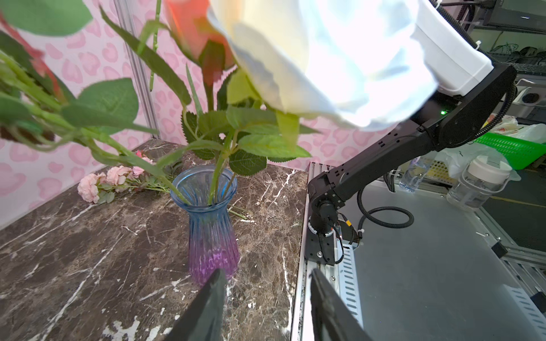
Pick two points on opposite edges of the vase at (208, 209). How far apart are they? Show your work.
Physical size ≈ 18.4 cm
Endpoints: (198, 166), (222, 268)
Size in pixels = √((222 − 198)² + (268 − 166)²) = 105 px
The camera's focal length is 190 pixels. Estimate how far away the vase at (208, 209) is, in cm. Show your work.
Depth = focal length × physical size / size in pixels = 190 × 18.4 / 105 = 33.3 cm
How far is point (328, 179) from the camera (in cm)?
44.7
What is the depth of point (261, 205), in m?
0.583
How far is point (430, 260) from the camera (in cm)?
47.8
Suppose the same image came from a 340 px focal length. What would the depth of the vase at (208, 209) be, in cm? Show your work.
Depth = focal length × physical size / size in pixels = 340 × 18.4 / 105 = 59.6 cm
